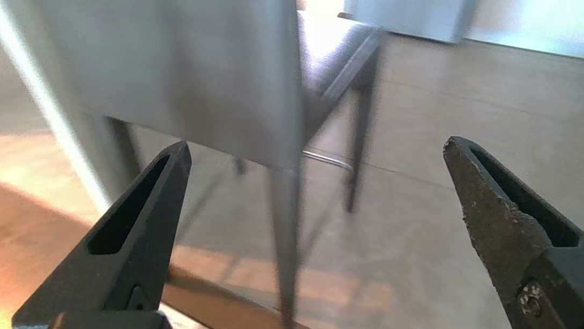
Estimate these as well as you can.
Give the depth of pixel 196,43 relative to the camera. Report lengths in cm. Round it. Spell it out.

thirty-four centimetres

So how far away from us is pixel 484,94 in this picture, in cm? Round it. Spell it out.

one hundred fifty-four centimetres

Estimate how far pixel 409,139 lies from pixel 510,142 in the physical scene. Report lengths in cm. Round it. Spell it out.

thirty-eight centimetres

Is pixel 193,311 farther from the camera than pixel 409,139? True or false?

false

